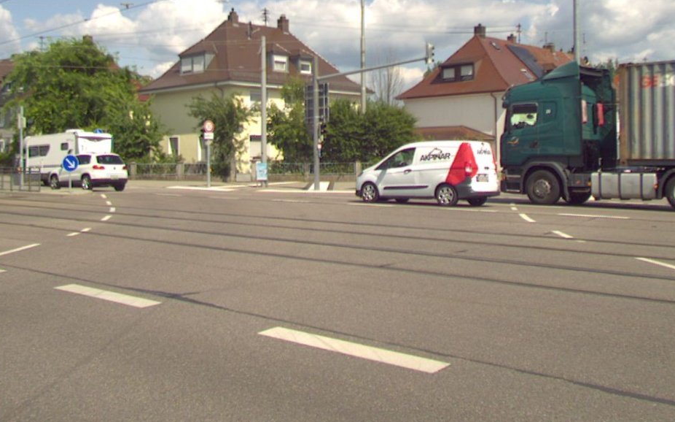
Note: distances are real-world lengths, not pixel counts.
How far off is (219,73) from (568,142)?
31.2 metres

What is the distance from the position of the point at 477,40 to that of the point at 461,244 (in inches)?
1924

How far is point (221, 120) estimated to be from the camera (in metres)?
42.3

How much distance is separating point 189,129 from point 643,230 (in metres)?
39.2

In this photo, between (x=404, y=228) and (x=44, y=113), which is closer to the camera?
(x=404, y=228)

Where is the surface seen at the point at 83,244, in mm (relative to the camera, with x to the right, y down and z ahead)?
(-4241, 553, 12030)

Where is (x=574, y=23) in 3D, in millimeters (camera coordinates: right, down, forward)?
(8378, -6455, 25742)

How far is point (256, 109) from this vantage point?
42.2 meters

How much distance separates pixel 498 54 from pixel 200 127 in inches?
1065

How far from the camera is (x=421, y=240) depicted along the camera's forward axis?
12663 millimetres

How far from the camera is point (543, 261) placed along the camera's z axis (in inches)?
393

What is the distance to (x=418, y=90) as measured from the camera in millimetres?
58913

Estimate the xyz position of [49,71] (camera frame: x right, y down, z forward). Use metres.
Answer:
(-20.33, -9.53, 49.72)

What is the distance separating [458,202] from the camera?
19.2 meters

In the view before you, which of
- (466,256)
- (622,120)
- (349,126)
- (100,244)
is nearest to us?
(466,256)

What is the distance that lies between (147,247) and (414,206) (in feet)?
33.1

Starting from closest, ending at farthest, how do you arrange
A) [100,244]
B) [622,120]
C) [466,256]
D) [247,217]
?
[466,256] < [100,244] < [247,217] < [622,120]

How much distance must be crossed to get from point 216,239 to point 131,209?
8.69m

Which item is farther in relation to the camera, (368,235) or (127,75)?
(127,75)

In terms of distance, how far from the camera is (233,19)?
168 feet

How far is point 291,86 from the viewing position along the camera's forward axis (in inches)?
1666

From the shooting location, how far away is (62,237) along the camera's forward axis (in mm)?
13284

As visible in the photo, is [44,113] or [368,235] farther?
[44,113]
